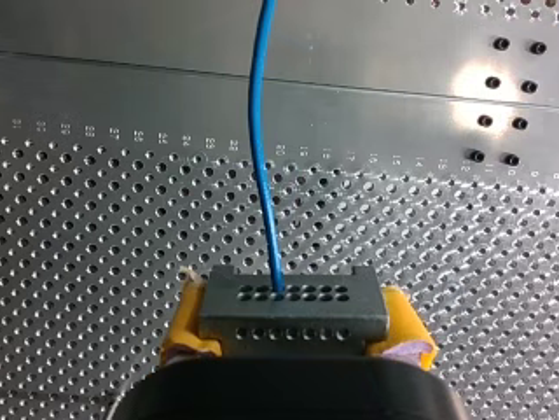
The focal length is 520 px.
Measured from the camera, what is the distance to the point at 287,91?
43.3cm

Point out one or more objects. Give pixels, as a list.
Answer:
- blue cable (259, 149)
- grey connector (294, 303)

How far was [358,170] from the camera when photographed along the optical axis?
0.453m

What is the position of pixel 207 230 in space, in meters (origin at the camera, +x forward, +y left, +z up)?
(0.469, 0.065, -0.018)

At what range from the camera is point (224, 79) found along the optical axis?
43.1cm

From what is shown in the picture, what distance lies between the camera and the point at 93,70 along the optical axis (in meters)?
0.430

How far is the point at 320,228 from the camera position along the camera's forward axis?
0.470m

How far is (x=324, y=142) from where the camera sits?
0.446 meters

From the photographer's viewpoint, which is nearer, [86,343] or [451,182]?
[451,182]

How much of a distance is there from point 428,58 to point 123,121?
255 millimetres

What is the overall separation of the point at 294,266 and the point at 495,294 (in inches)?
7.46

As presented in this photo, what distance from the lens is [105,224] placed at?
46.8 cm

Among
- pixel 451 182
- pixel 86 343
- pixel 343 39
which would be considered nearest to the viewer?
pixel 343 39

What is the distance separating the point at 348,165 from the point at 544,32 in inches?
7.25

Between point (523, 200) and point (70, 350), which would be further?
point (70, 350)

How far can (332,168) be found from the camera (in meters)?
0.452

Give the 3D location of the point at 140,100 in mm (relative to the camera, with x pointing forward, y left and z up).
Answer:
(437, 114, 89)

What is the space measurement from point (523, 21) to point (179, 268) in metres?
0.353
